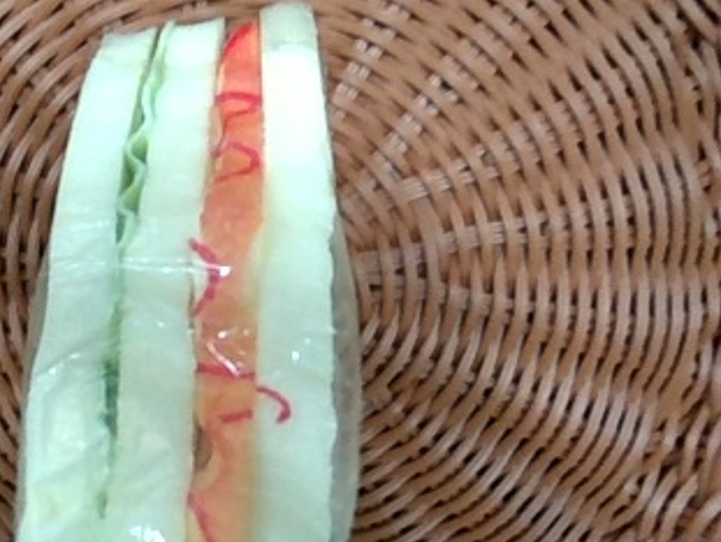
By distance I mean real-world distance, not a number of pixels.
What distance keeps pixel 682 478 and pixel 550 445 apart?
32 millimetres

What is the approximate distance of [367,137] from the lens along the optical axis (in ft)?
0.683

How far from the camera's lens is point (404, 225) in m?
0.212

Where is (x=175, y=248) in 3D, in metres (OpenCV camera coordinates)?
(-0.030, -0.004, 0.142)

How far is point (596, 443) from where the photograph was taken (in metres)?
0.223

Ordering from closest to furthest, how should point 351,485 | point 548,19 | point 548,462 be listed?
1. point 351,485
2. point 548,19
3. point 548,462

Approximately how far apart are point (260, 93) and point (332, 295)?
4.3 cm

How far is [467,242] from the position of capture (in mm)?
212

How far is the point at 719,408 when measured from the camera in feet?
0.718

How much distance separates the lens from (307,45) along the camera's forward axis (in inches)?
7.10

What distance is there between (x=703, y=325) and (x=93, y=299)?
0.476 ft

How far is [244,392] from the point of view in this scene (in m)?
0.133

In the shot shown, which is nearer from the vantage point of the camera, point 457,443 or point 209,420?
point 209,420

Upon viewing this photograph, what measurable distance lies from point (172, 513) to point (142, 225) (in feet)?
0.156

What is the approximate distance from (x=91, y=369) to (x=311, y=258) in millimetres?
39

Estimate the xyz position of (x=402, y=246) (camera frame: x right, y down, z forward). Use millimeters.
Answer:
(9, -6, 212)

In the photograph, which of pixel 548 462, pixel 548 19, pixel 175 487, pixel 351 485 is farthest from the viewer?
pixel 548 462

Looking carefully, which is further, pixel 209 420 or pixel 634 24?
pixel 634 24

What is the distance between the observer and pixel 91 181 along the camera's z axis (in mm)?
154

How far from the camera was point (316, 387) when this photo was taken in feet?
0.446

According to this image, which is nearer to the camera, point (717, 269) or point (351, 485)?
point (351, 485)

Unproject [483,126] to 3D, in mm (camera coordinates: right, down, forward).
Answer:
(27, -33, 208)

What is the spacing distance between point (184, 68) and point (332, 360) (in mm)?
67
